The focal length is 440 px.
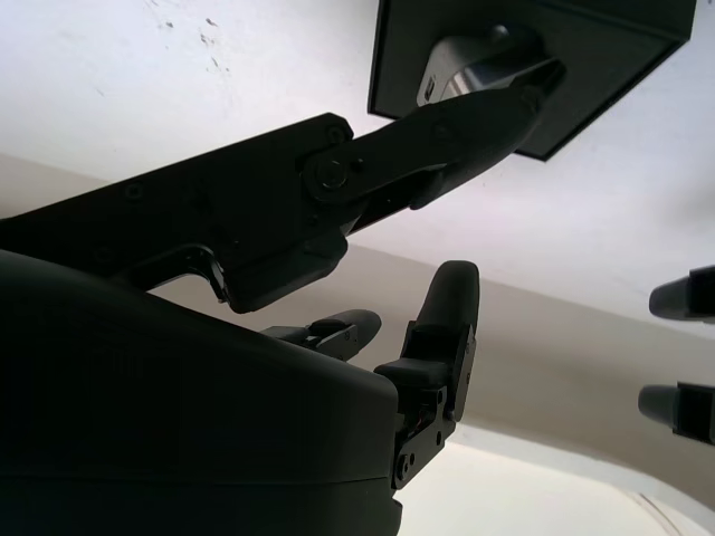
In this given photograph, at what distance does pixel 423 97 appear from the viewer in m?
0.173

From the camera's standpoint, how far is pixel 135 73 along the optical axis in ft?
1.050

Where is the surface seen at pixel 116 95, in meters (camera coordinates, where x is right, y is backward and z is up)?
(-0.211, -0.368, 0.147)

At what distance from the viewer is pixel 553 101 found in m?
0.164

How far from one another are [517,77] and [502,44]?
13 mm

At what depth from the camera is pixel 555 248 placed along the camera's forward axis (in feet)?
1.554

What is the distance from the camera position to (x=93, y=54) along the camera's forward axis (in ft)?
1.004

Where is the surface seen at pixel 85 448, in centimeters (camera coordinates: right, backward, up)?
(-3.2, -5.0, -2.0)

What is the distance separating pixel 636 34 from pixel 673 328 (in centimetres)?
77.1

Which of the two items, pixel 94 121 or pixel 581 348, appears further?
pixel 581 348

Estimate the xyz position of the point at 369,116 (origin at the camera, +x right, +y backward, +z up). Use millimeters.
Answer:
(2, -296, 103)

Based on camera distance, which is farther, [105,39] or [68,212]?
[105,39]

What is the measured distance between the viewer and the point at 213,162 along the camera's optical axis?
7.8cm

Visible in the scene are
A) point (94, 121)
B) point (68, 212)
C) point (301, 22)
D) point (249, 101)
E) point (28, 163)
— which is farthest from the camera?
point (28, 163)

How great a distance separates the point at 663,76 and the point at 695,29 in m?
0.027

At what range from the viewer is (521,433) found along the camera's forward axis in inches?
30.60

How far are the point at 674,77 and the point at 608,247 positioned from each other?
0.264 m

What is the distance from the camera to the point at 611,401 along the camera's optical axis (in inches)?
30.50

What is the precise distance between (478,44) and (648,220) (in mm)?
273

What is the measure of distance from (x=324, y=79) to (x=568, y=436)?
770 mm

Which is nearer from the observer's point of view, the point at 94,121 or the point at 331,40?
the point at 331,40

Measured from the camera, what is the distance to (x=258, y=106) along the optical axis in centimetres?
32.4

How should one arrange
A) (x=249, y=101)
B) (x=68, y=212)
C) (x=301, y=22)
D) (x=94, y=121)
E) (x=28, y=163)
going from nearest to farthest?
(x=68, y=212)
(x=301, y=22)
(x=249, y=101)
(x=94, y=121)
(x=28, y=163)
